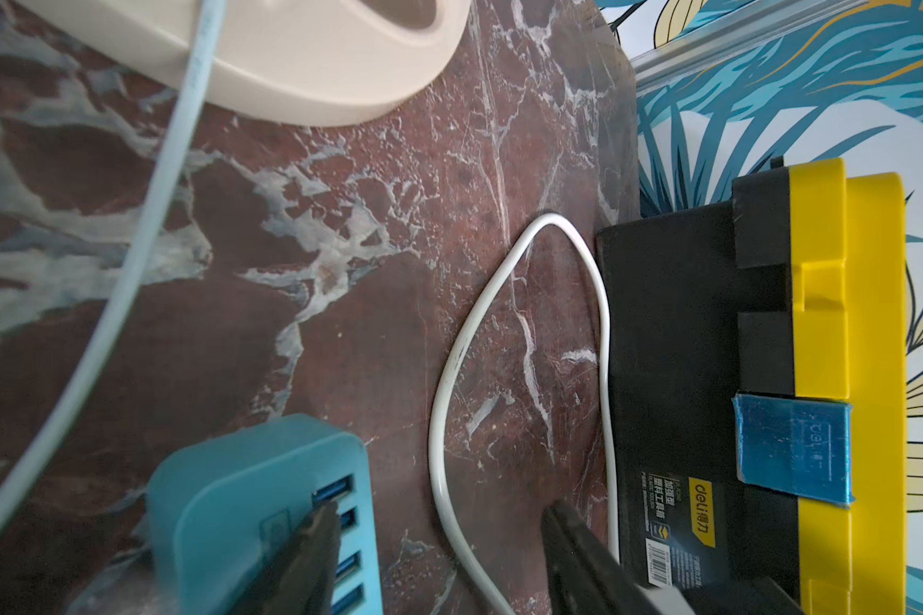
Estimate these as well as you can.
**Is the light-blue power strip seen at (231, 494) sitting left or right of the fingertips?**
Left!

